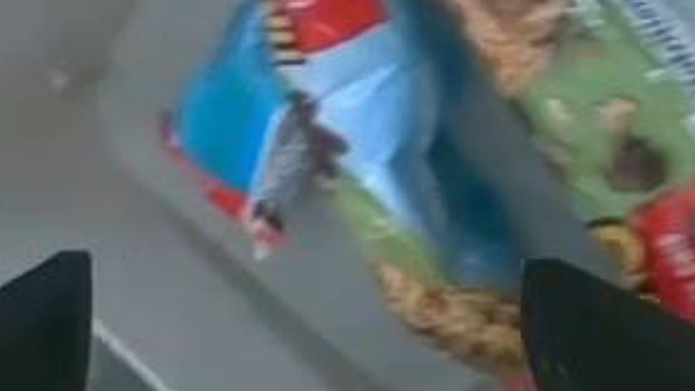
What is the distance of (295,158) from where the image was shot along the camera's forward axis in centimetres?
16.6

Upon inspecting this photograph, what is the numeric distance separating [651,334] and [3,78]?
5.39 inches

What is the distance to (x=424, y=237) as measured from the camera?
5.85 inches

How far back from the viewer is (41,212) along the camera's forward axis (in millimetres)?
175

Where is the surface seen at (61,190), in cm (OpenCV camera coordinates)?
(-6.7, -0.1, 18.3)

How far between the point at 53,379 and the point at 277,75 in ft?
0.292

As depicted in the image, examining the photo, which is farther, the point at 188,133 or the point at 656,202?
the point at 188,133

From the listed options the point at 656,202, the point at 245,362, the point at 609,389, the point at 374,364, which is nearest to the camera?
the point at 609,389

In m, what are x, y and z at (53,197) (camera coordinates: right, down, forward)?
(-0.068, 0.001, 0.180)

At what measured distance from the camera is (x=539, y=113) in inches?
4.69

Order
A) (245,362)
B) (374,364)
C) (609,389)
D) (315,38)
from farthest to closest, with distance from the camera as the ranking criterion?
(374,364) > (245,362) > (315,38) > (609,389)

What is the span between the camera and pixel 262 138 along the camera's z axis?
163 millimetres

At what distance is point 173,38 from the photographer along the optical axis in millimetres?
196

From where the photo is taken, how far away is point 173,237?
0.200 m

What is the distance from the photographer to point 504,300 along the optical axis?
157mm

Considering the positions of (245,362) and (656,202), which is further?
(245,362)

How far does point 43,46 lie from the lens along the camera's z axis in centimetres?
17.2

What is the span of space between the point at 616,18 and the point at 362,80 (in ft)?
0.134

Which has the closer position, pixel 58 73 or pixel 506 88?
pixel 506 88

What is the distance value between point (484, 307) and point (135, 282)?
0.255 ft

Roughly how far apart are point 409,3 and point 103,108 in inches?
3.82

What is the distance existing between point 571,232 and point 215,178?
2.92 inches

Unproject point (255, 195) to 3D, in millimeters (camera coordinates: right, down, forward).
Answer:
(-20, 0, 170)
